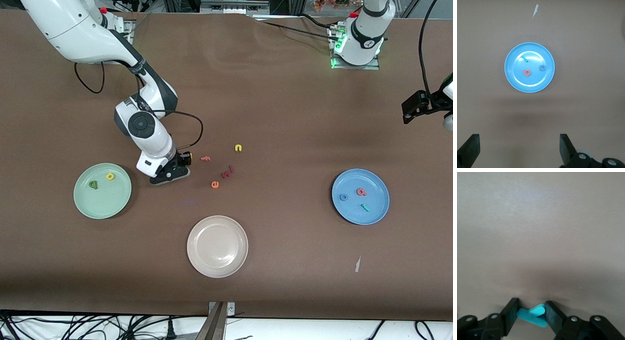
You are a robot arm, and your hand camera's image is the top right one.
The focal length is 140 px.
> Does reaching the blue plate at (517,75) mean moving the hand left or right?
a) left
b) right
a
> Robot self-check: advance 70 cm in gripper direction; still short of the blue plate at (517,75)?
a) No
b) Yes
a
